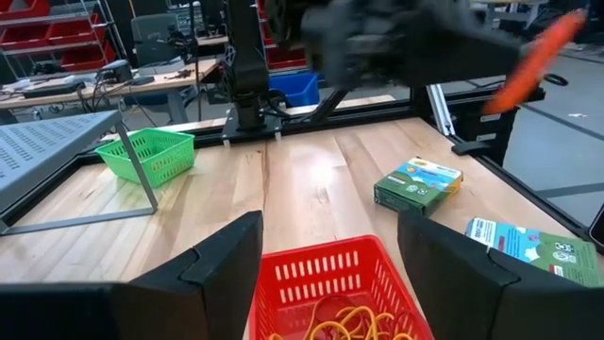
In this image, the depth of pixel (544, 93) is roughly 660 millimetres.
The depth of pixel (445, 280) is 77 millimetres.
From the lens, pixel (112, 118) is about 355 millimetres away.
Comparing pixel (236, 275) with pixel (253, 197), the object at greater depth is pixel (253, 197).
